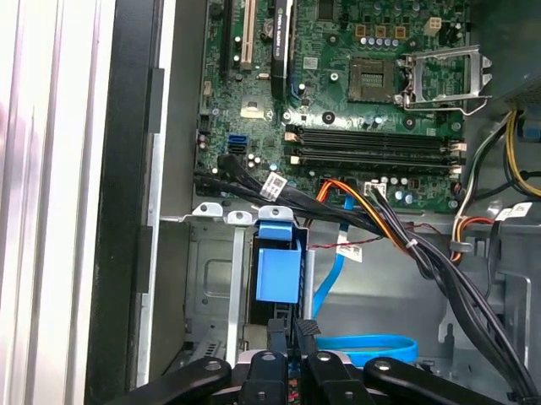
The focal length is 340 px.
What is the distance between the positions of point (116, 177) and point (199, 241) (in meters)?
0.175

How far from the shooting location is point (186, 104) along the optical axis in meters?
0.266

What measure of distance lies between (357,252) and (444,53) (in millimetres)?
194

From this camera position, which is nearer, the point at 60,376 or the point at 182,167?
the point at 182,167

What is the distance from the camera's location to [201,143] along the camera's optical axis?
11.94 inches

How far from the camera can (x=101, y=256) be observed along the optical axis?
0.152m

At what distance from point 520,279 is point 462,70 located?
7.68 inches

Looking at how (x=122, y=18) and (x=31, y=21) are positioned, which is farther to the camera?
(x=31, y=21)

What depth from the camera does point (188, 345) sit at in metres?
0.315

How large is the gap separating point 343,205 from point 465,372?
0.180 meters

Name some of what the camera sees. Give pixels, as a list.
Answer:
- blue data cable (372,346)

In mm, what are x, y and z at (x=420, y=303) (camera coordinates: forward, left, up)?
(320, -146, -93)

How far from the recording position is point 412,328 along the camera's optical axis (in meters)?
0.319

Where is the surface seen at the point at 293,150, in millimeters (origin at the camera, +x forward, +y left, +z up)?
(294, -22, 49)

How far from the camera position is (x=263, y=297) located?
16.6 centimetres

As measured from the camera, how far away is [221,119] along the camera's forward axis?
1.022ft

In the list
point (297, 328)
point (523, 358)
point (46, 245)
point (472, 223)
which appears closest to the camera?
point (297, 328)

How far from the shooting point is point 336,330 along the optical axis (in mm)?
321
